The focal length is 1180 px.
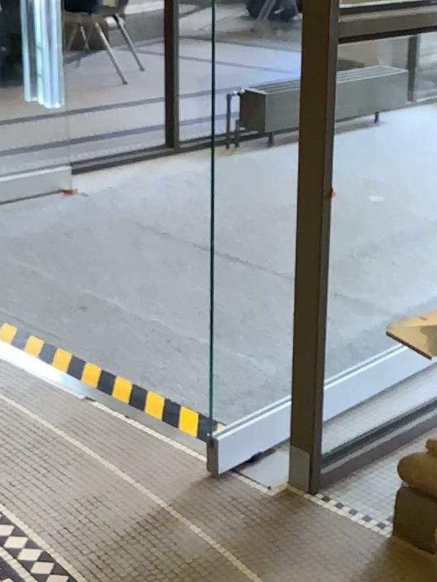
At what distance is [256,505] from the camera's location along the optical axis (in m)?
2.88

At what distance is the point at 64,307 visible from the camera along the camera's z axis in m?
4.03

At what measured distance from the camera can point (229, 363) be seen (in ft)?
12.0

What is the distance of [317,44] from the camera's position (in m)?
2.52

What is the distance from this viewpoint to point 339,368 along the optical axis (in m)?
3.58

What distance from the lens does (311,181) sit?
2.63 metres

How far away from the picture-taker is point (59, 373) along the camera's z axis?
3554 mm
